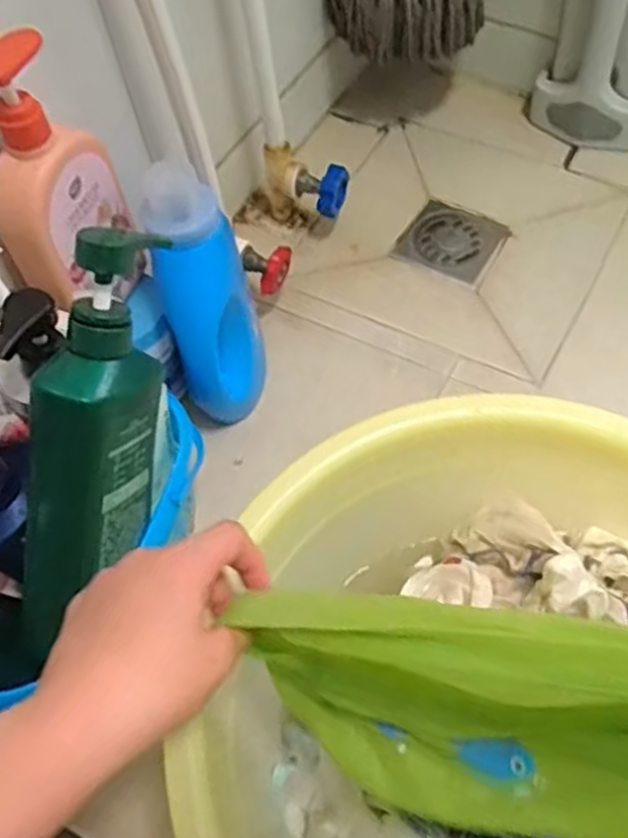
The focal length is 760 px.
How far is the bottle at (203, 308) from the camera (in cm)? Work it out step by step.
Edges: (168, 160), (239, 422)
Physical span ≈ 22.6 cm
Apparent span = √((239 − 168)² + (422 − 160)²) = 271 px
Depth = focal length × physical span / apparent span = 760 × 22.6 / 271 = 63.4 cm
